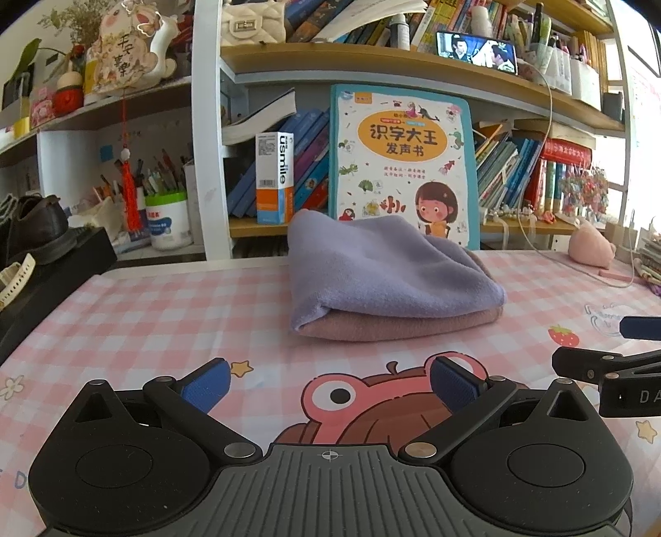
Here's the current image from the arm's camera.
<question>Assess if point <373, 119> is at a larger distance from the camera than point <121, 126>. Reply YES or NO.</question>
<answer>NO.</answer>
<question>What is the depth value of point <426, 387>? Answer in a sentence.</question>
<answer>It's roughly 20.3 centimetres from the lens.</answer>
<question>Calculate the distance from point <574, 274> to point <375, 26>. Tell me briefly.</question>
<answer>Straight line: 54.7 centimetres.</answer>
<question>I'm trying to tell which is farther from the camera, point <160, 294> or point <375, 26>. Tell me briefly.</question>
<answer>Farther: point <375, 26></answer>
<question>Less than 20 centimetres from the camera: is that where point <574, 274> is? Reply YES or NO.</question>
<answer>NO.</answer>
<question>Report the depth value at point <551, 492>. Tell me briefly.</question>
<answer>Somewhere near 3.7 centimetres.</answer>
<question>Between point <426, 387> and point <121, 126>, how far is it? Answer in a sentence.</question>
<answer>I get 85.6 centimetres.</answer>
